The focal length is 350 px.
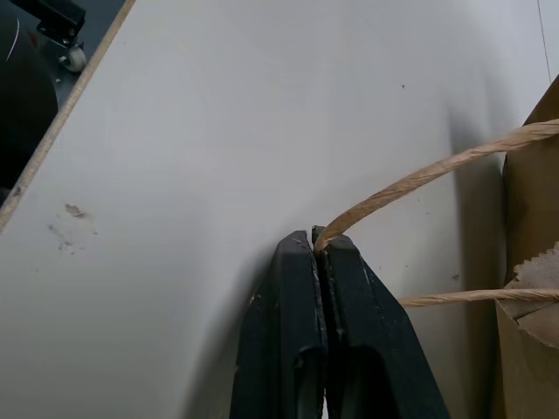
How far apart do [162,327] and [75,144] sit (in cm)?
4.4

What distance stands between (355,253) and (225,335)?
3.7 centimetres

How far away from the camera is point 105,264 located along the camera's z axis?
0.07 meters

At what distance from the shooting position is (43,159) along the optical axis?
6.8 centimetres

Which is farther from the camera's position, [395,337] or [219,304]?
[219,304]

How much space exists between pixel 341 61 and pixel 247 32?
4.1 cm

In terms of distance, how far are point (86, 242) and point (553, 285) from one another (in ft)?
0.40

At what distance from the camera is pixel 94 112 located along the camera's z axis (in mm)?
75

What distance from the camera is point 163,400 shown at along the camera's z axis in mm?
74

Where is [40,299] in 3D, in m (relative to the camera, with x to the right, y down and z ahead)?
(-0.045, 0.018, 0.066)

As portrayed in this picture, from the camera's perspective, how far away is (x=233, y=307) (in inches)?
3.39

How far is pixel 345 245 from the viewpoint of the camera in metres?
0.08

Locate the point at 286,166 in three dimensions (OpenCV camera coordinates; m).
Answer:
(0.003, -0.013, 0.105)

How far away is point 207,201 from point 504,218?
0.16 meters

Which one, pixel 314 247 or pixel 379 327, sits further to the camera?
pixel 314 247

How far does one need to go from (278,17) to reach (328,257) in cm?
8.4

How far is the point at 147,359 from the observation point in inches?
2.90

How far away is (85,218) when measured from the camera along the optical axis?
0.235ft

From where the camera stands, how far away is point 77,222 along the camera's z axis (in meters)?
0.07

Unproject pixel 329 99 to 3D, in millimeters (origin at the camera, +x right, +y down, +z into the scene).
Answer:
(19, -38, 121)
